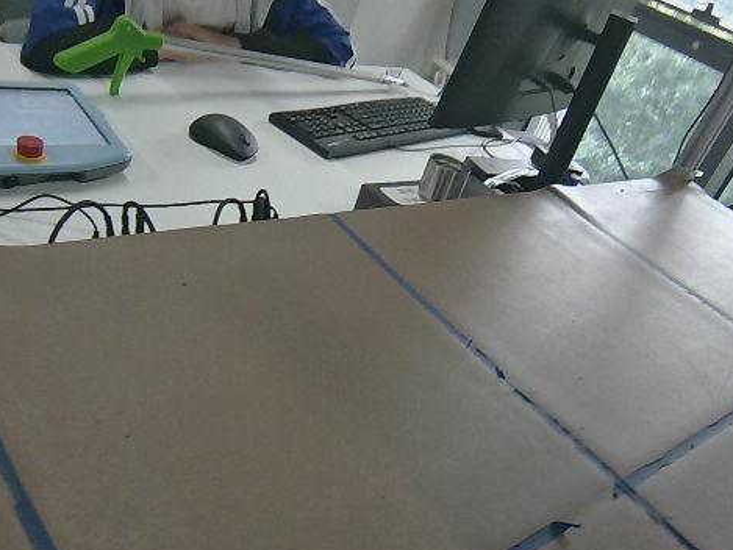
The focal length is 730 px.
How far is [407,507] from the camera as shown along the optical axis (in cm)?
47.9

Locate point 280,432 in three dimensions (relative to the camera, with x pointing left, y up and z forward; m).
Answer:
(0.060, -0.109, 0.499)

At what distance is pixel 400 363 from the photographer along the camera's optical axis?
1.999ft

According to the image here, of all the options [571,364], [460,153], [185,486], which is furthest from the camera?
[460,153]

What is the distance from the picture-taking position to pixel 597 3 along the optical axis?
1.150 m

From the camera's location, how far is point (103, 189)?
0.877 m

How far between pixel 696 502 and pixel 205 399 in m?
0.394

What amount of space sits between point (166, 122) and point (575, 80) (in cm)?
68.5

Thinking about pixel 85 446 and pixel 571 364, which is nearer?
pixel 85 446

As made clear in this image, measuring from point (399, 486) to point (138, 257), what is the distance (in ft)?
0.972

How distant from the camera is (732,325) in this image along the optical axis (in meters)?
0.876

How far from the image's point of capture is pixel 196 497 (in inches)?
17.05

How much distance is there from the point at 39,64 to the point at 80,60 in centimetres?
9.2

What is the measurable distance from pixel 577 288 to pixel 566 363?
0.528ft

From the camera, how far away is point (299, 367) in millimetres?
562

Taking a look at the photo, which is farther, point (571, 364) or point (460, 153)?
point (460, 153)

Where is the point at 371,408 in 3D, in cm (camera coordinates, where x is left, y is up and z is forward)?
(-0.4, -10.2, 54.9)

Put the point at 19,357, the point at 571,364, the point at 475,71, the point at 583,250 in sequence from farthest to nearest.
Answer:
the point at 475,71
the point at 583,250
the point at 571,364
the point at 19,357

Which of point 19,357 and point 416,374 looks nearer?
point 19,357

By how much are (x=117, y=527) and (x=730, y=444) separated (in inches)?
21.17

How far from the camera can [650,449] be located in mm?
620

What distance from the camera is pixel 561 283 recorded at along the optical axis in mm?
826

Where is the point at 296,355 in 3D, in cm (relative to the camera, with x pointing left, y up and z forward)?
(5.6, -6.4, 57.4)
